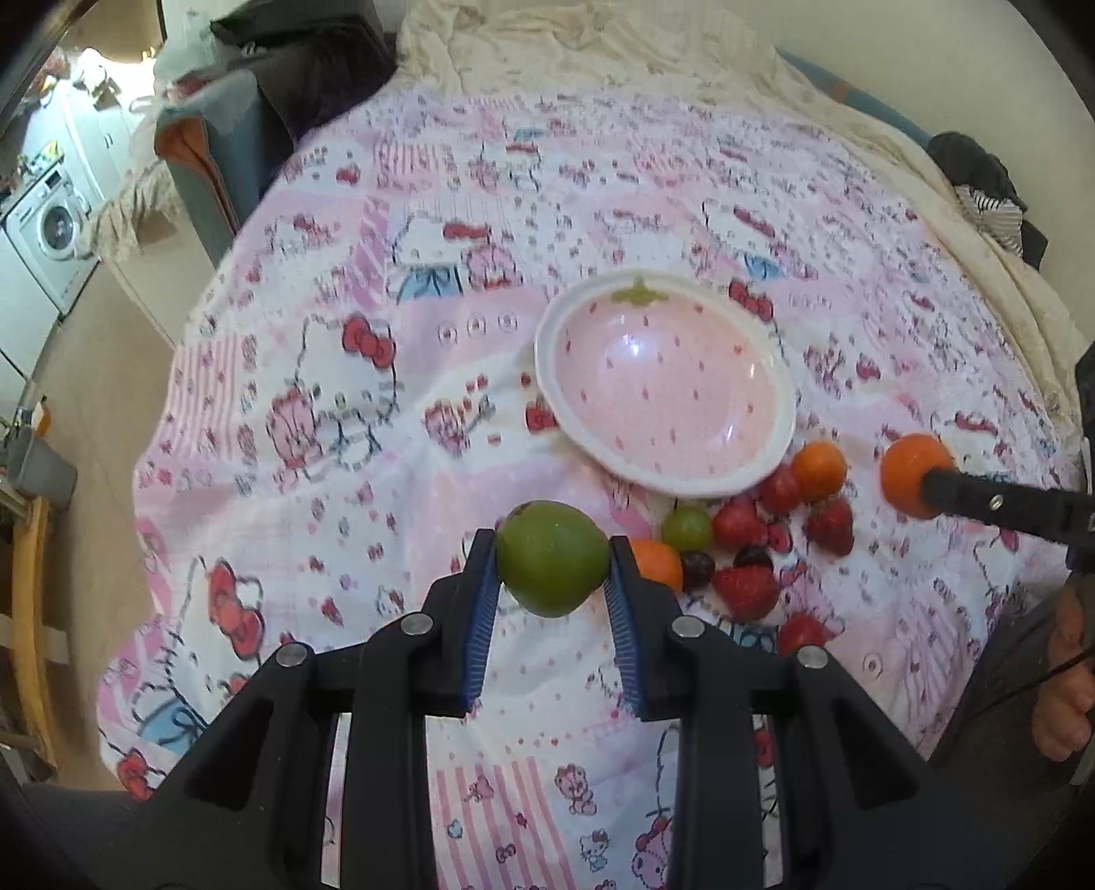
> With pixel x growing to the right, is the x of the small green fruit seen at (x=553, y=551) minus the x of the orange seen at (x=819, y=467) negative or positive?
Negative
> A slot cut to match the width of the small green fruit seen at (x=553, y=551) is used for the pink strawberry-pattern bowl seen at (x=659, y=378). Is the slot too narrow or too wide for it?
Too narrow
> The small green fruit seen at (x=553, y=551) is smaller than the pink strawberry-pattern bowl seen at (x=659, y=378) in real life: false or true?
True
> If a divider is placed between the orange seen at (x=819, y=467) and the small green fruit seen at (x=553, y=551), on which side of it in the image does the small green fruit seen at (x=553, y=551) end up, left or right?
Left
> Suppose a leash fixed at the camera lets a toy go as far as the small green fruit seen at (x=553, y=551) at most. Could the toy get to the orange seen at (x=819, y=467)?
No
